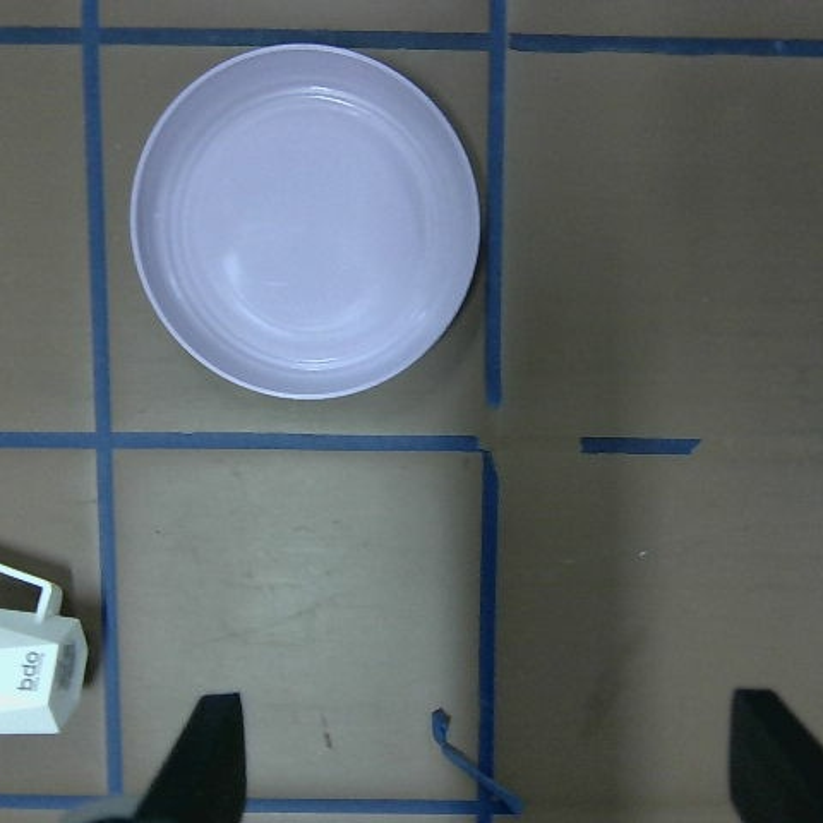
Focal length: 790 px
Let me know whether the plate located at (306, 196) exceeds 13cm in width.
yes
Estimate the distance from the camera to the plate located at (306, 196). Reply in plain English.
About 47.3cm.
